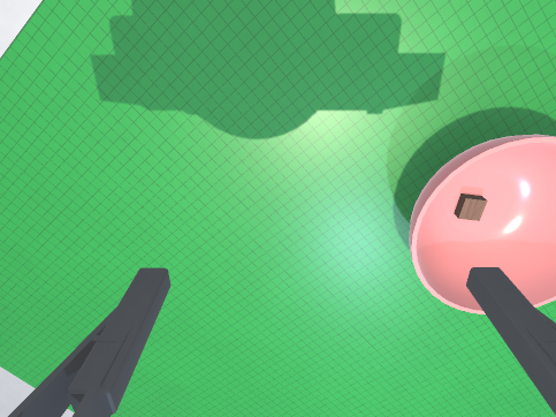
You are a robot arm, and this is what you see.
how far is pixel (322,333) from the block @ (470,206) in real life
Answer in centimeters. Reply in plain English. -> That's roughly 17.5cm.
Range to the bowl @ (507,225)? Answer in centimeters. Reply in plain English. -> 28.3cm, roughly.
How far does the camera sit from the block @ (470,206)? Answer in centimeters. Reply in plain English. -> It's roughly 26.9cm from the lens.
Can you see whether pixel (487,29) or pixel (188,336) is farther from the camera? Reply in plain English. -> Pixel (188,336) is more distant.
Can you tell how far pixel (390,316) is from the camera? Answer in centimeters. Reply in plain English. -> Roughly 33.4cm from the viewpoint.
Which is farther from the spot the photo was taken from, pixel (32,259) or pixel (495,52)? Reply in plain English. -> I think pixel (32,259).
depth of pixel (322,333)
Answer in centimeters. Reply in plain English. -> Approximately 34.7cm.
